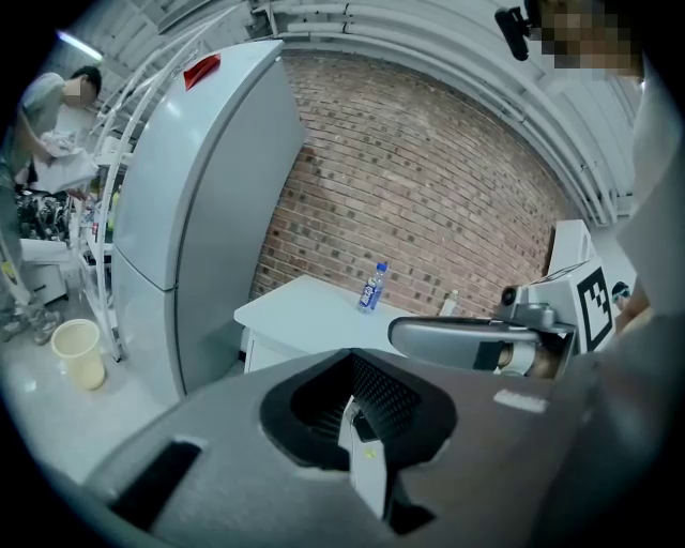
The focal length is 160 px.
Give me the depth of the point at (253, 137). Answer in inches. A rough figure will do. 16in.
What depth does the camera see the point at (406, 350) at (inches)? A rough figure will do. 5in.
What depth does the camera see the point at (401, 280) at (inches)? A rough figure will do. 35in.
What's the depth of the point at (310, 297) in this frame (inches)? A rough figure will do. 24in.
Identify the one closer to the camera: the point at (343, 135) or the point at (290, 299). The point at (290, 299).
